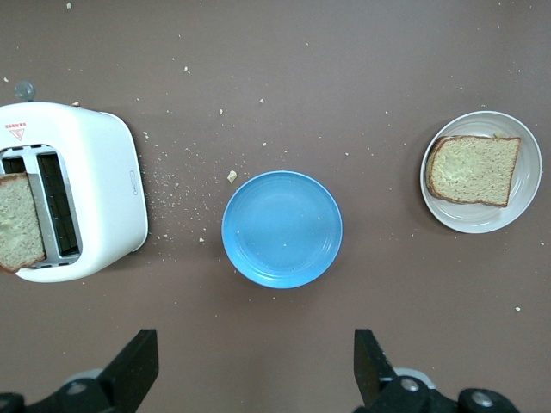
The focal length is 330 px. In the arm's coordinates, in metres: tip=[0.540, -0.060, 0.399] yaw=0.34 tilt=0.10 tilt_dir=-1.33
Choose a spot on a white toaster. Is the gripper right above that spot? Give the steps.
White toaster: pixel (75, 152)
Going straight down, the gripper lands at: (274, 203)
Error right in the picture ~ -0.232 m
Error up in the picture ~ 0.092 m
Picture right, in the arm's axes = (cos(yaw), sin(yaw)) = (cos(0.34), sin(0.34)) = (0.943, 0.333)
Picture up, in the arm's axes = (-sin(yaw), cos(yaw)) = (-0.333, 0.943)
Move = error right * picture right + error up * picture up = -0.232 * (0.943, 0.333) + 0.092 * (-0.333, 0.943) = (-0.249, 0.009) m
Goal = tip + move = (0.540, -0.060) + (-0.249, 0.009) = (0.291, -0.051) m
Length of the move = sqrt((-0.249)**2 + 0.009**2) = 0.249 m
Lined up (within 0.02 m)? 0.249 >= 0.02, so no
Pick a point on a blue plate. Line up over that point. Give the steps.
Blue plate: pixel (281, 223)
Going straight down, the gripper lands at: (274, 203)
Error right in the picture ~ 0.012 m
Error up in the picture ~ -0.035 m
Picture right, in the arm's axes = (cos(yaw), sin(yaw)) = (cos(0.34), sin(0.34)) = (0.943, 0.333)
Picture up, in the arm's axes = (-sin(yaw), cos(yaw)) = (-0.333, 0.943)
Move = error right * picture right + error up * picture up = 0.012 * (0.943, 0.333) + (-0.035) * (-0.333, 0.943) = (0.023, -0.029) m
Goal = tip + move = (0.540, -0.060) + (0.023, -0.029) = (0.563, -0.089) m
Length of the move = sqrt(0.023**2 + (-0.029)**2) = 0.037 m
Lined up already (within 0.02 m)? 0.037 >= 0.02, so no
